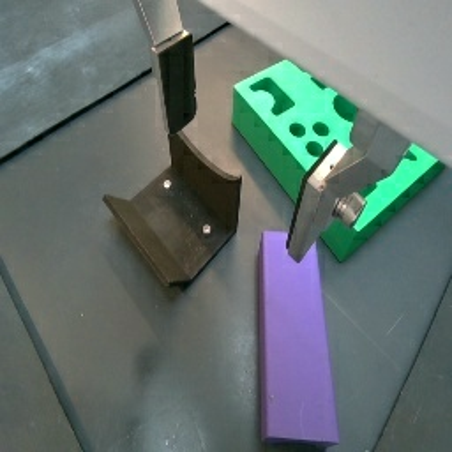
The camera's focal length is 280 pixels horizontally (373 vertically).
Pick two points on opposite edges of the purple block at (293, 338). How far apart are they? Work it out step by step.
Real size ≈ 5.9 cm
Edges: (260, 339), (325, 338)
Size in the image = √((325 − 260)² + (339 − 338)²) = 65 px
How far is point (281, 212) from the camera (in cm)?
35.8
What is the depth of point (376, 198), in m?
0.307
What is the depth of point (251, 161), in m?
0.399
